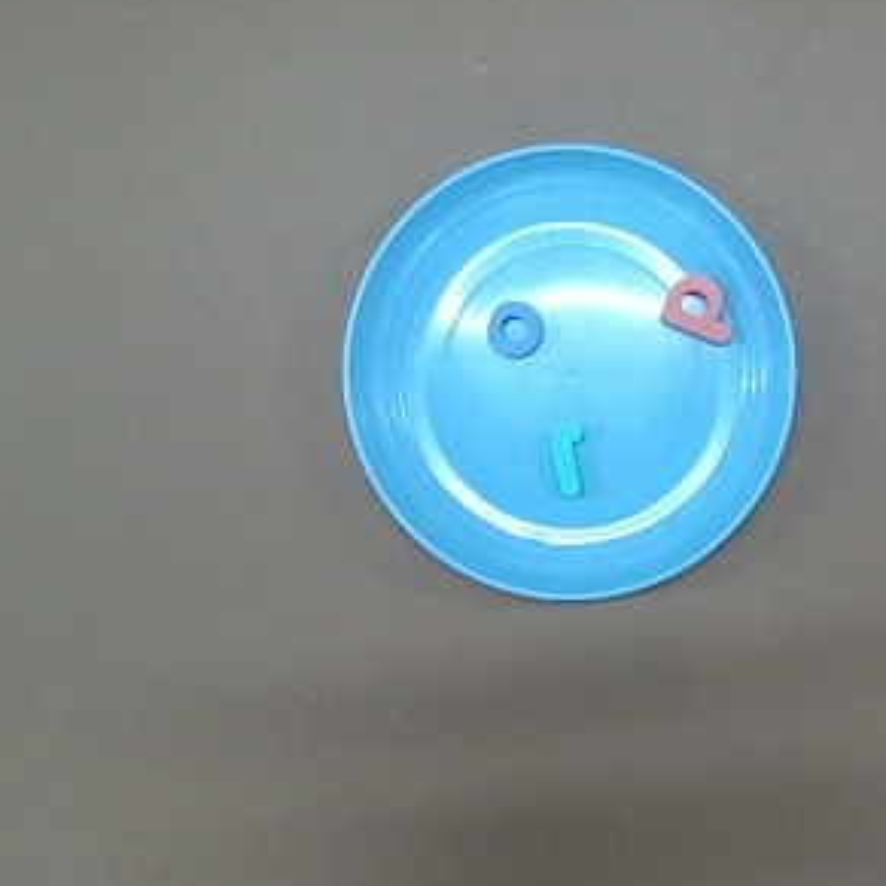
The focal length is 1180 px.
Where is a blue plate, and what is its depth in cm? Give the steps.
Position in the image: (446, 443)
Edges: (342, 374), (799, 374)
Size in pixels = 799 - 342 = 457 px
True size ≈ 20.0 cm
Distance = focal length * true size / size in pixels = 1180 * 20.0 / 457 = 51.6 cm
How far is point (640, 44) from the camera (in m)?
0.522
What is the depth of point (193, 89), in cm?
52.3
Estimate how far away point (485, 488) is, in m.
0.534
